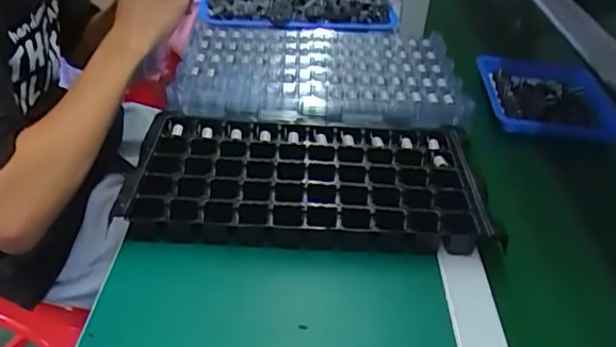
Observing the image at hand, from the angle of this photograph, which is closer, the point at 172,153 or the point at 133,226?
the point at 133,226

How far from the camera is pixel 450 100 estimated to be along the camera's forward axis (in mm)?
724

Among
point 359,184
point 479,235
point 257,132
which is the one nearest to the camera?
point 479,235

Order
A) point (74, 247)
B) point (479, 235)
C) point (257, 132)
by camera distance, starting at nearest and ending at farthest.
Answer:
point (479, 235) < point (257, 132) < point (74, 247)

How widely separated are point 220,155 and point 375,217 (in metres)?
0.18

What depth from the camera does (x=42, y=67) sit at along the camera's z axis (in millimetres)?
749

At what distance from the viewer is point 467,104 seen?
0.73 metres

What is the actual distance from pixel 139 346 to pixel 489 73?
2.122 feet

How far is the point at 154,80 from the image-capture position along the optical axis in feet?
4.17

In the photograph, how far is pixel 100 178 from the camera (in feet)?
2.67

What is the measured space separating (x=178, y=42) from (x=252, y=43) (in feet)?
1.90

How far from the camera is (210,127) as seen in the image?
67.4 cm

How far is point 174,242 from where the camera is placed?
56.5 centimetres

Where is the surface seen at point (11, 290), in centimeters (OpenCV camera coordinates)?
(-37.4, 14.7, 75.9)

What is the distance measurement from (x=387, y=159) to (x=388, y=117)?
72mm

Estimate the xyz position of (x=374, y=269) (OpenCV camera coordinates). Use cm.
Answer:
(6.1, 8.8, 54.9)

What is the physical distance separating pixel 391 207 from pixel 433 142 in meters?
0.12

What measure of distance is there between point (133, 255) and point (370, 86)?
353mm

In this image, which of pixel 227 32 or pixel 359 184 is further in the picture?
pixel 227 32

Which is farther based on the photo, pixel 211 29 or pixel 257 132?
pixel 211 29

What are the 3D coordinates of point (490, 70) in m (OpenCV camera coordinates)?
(0.270, -0.152, 0.889)

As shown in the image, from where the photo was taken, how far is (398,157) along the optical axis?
65.7cm

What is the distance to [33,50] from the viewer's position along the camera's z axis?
2.353 ft
